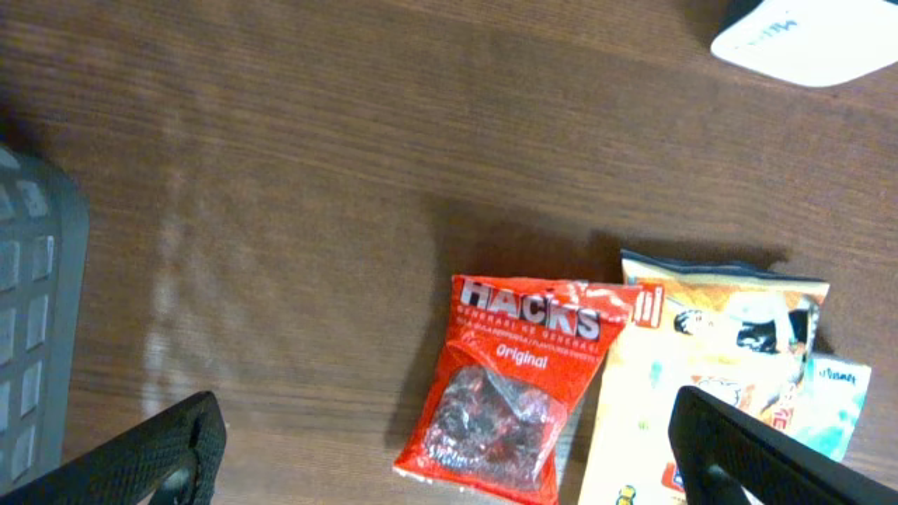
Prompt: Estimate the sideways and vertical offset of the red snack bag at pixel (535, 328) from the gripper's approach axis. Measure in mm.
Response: 51 millimetres to the right, then 90 millimetres down.

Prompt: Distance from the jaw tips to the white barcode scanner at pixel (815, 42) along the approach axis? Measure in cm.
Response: About 20.3 centimetres.

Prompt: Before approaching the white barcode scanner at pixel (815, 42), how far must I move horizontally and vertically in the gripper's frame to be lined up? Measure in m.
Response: 0.201 metres to the right, then 0.067 metres up.

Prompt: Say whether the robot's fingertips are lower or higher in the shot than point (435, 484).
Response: Higher.

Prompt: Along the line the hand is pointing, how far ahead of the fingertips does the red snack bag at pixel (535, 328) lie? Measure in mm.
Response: About 157 millimetres.

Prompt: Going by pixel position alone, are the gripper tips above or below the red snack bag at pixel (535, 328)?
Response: Below.

